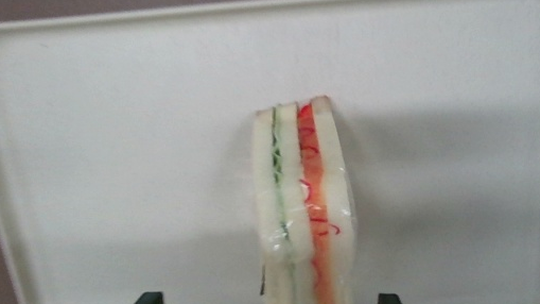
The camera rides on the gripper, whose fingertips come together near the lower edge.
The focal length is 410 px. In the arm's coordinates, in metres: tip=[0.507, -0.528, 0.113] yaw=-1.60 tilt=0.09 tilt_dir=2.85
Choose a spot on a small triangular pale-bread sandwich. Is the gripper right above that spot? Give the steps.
Small triangular pale-bread sandwich: pixel (307, 241)
Where the gripper would land: (278, 273)
Offset right in the image ≈ 0.014 m
Offset up in the image ≈ 0.014 m
Image right, in the arm's axes = (cos(yaw), sin(yaw)) = (cos(-1.60), sin(-1.60)) = (-0.029, -1.000)
Image up, in the arm's axes = (-sin(yaw), cos(yaw)) = (1.000, -0.029)
Move = offset right * image right + offset up * image up = 0.014 * (-0.029, -1.000) + 0.014 * (1.000, -0.029) = (0.014, -0.014) m
Goal = tip + move = (0.507, -0.528) + (0.014, -0.014) = (0.521, -0.542) m
Distance to move = sqrt(0.014^2 + (-0.014)^2) = 0.01980 m
Lined up (within 0.02 m)? 0.01980 < 0.02, so yes
